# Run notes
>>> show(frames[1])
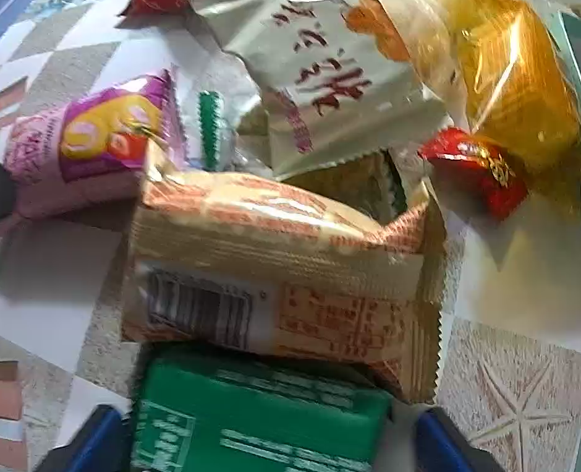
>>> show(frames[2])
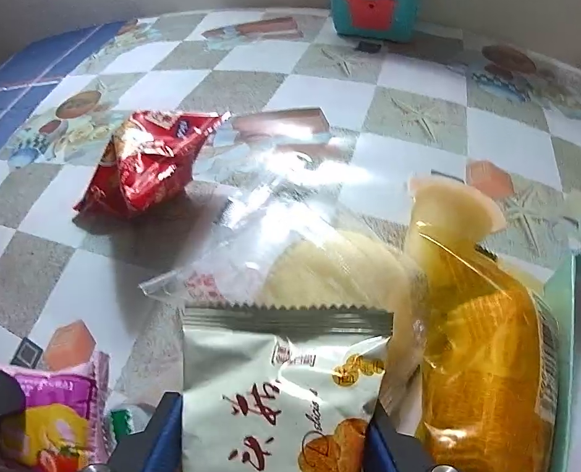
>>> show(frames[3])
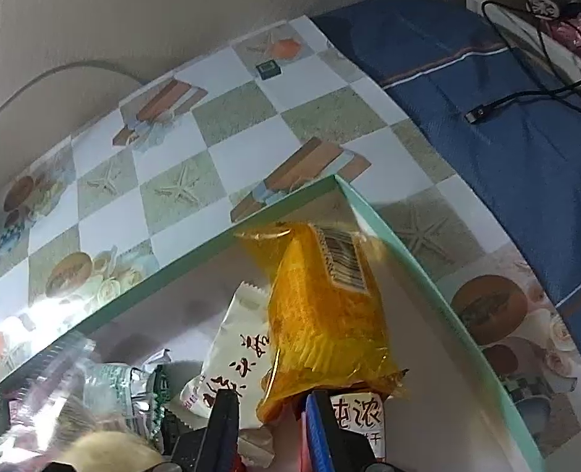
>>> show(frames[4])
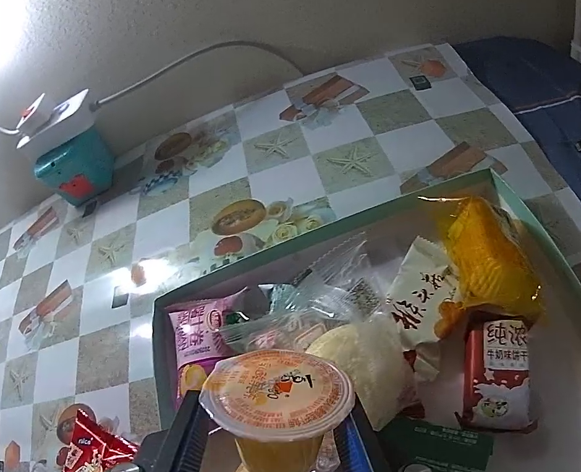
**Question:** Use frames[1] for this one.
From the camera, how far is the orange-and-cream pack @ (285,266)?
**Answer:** around 0.088 m

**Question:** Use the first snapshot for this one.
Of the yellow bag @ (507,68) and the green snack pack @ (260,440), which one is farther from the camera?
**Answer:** the yellow bag

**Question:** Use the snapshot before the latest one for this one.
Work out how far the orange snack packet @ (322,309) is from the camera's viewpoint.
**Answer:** around 0.162 m

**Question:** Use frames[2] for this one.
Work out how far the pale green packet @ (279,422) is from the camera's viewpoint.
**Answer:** around 0.088 m

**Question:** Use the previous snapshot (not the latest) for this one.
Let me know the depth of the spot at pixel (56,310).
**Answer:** around 0.262 m

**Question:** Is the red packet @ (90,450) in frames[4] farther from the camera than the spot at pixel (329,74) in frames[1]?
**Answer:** yep

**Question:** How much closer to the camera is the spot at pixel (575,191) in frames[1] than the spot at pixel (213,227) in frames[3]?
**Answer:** 0.132 m

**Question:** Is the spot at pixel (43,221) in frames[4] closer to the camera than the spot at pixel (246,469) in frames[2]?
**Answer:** nope

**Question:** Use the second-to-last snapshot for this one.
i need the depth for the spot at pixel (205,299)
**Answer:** around 0.236 m

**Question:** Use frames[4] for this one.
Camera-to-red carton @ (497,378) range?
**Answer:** around 0.185 m

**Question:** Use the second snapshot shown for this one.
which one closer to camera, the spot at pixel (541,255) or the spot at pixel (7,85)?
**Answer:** the spot at pixel (541,255)

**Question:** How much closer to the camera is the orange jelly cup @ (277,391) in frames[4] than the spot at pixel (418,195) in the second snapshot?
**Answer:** 0.050 m

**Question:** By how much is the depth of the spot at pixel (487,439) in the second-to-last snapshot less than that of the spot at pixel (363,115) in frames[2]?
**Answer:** 0.079 m

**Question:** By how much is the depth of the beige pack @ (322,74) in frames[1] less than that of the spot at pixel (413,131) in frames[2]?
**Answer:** 0.115 m

